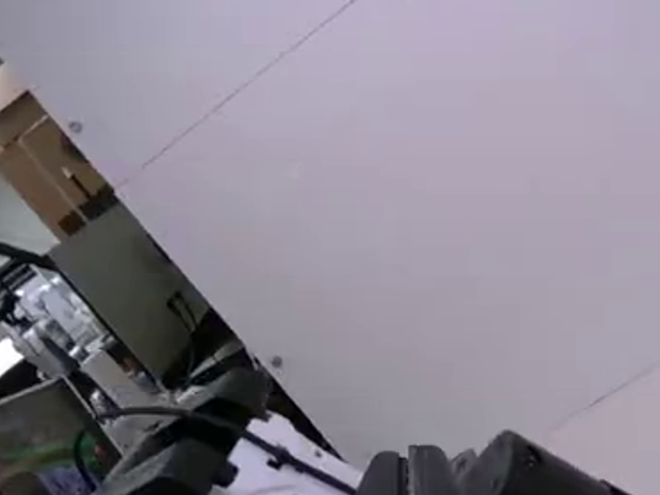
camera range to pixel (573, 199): 829 millimeters
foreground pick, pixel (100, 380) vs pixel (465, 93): Pixel (465, 93)
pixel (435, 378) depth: 929 millimeters
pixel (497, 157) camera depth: 826 millimeters
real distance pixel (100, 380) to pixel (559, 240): 808 millimeters
